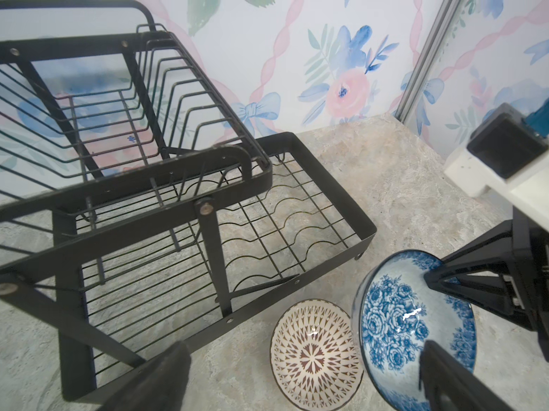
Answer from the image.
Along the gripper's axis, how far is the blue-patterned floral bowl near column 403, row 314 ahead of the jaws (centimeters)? about 11.2 cm
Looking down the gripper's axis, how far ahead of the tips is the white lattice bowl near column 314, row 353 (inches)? about 5.8 in
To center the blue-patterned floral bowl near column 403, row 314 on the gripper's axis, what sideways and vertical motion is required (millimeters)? 102 mm right, 103 mm down
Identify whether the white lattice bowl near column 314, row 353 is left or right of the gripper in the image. right
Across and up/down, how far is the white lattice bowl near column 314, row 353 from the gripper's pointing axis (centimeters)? 1.5 cm right, 21.2 cm down
